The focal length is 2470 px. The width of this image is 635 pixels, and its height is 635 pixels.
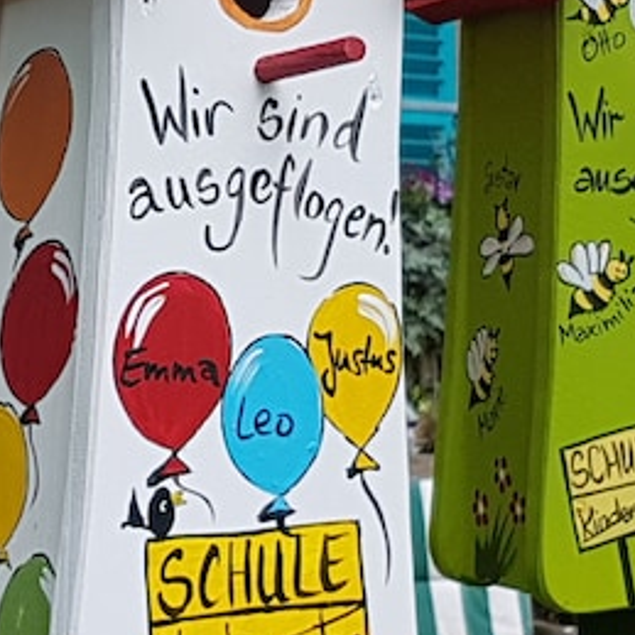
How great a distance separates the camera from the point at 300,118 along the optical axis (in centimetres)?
283

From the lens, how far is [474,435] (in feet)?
11.4

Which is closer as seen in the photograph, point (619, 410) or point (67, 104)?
point (67, 104)

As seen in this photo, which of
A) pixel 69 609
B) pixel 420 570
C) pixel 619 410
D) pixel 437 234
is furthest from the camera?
pixel 437 234

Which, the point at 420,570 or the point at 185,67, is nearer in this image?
the point at 185,67

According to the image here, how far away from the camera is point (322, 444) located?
9.32 feet

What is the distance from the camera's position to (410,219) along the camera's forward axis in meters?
9.04

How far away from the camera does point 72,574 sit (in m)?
2.63

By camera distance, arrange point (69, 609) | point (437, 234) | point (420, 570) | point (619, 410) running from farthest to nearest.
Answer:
point (437, 234) > point (420, 570) > point (619, 410) > point (69, 609)

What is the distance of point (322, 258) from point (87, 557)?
47cm

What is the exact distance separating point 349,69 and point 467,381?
0.76 m

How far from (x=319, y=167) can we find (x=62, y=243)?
0.31 metres

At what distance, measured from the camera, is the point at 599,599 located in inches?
130

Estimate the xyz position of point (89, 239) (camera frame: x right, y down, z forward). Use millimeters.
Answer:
(-249, -85, 2691)

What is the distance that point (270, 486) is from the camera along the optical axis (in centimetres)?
280

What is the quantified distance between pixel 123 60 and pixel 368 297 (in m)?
0.44

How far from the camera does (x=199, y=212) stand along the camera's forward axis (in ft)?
9.03

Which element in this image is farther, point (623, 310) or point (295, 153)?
point (623, 310)

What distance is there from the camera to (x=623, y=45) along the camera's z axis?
338 cm

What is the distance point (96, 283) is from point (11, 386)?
234 millimetres

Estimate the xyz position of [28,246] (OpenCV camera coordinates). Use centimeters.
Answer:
(-33, -8, 285)

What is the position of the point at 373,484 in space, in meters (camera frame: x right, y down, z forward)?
(0.07, 0.19, 2.89)

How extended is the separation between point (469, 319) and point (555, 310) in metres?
0.25
